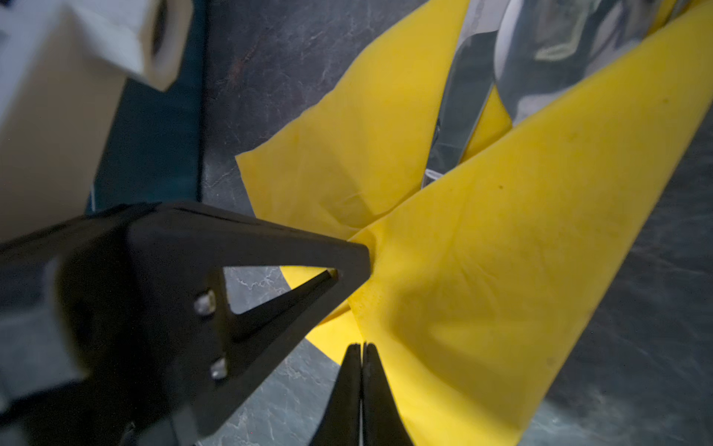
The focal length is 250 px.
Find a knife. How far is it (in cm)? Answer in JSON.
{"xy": [471, 76], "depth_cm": 9.3}
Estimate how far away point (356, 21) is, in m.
0.117
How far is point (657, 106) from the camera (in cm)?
6.4
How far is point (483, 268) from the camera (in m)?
0.086
